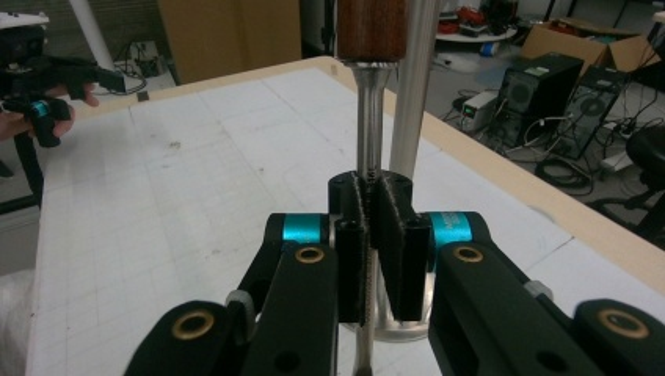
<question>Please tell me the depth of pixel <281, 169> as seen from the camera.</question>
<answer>Approximately 46.4cm</answer>
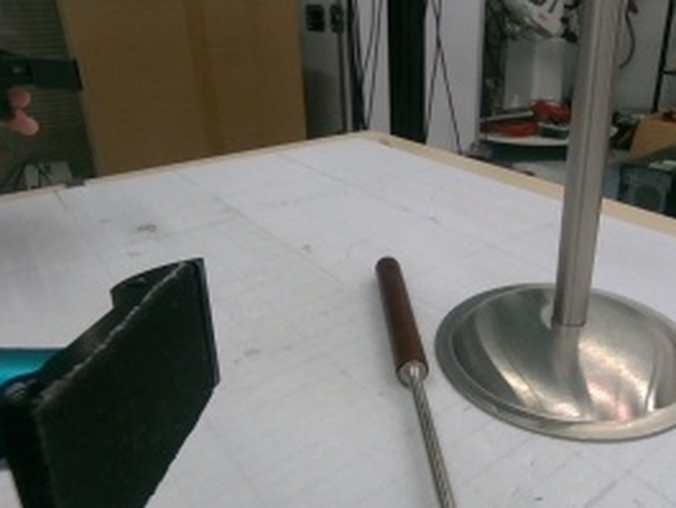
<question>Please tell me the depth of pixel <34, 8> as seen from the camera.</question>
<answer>Approximately 233.1cm</answer>
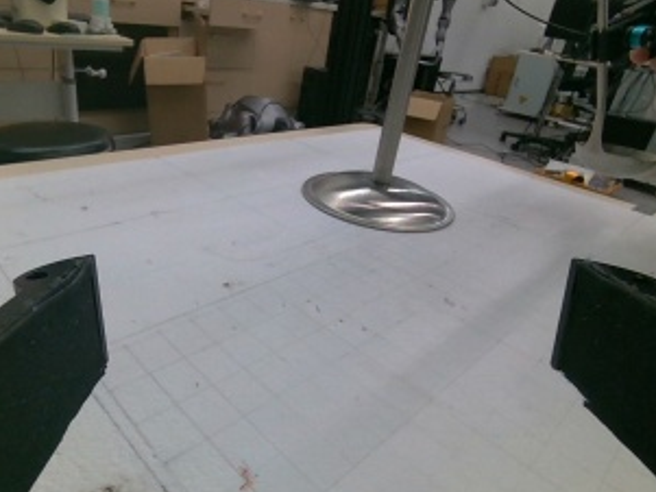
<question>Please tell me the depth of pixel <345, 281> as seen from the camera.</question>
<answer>Approximately 33.2cm</answer>
